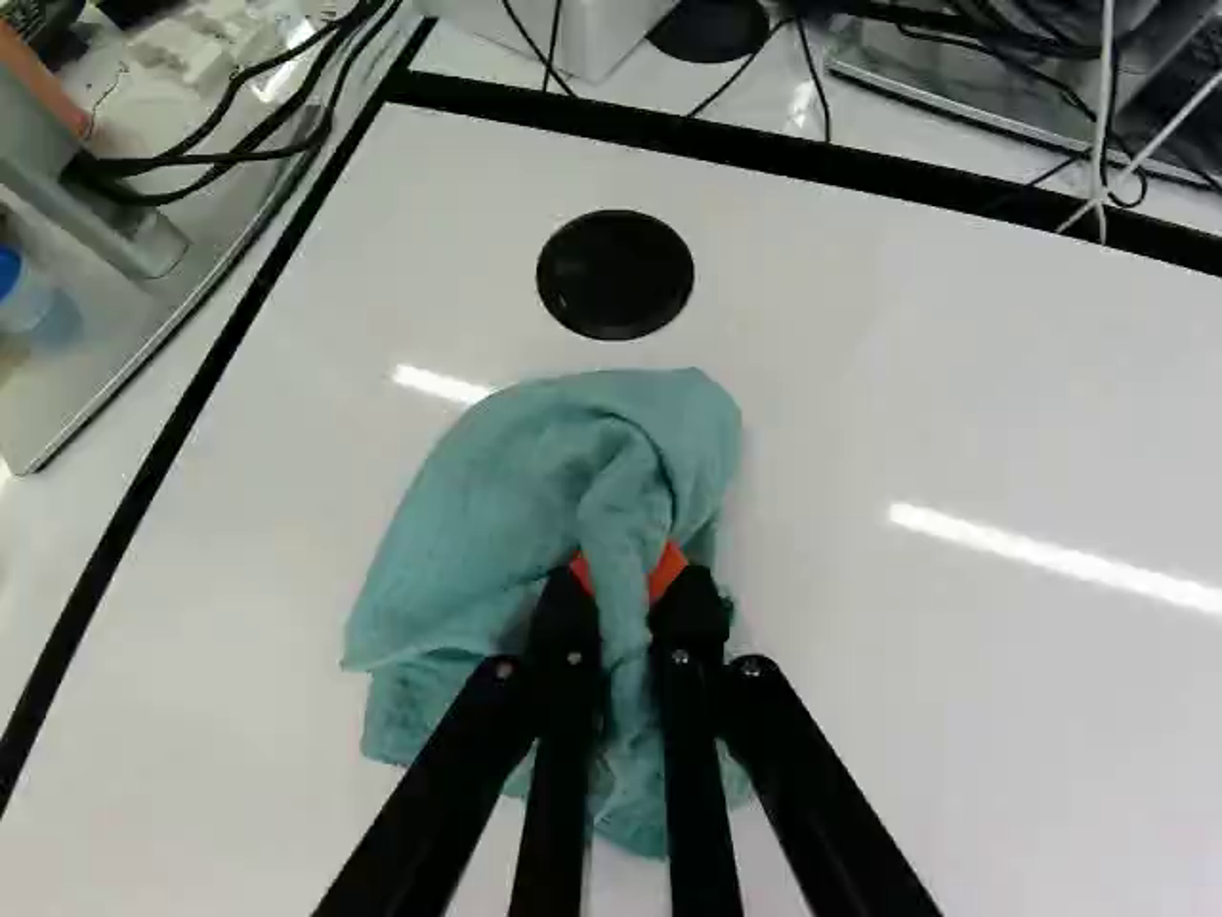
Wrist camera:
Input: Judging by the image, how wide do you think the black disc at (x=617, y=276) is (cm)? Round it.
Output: 9 cm
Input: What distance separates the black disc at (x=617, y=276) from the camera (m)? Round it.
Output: 0.26 m
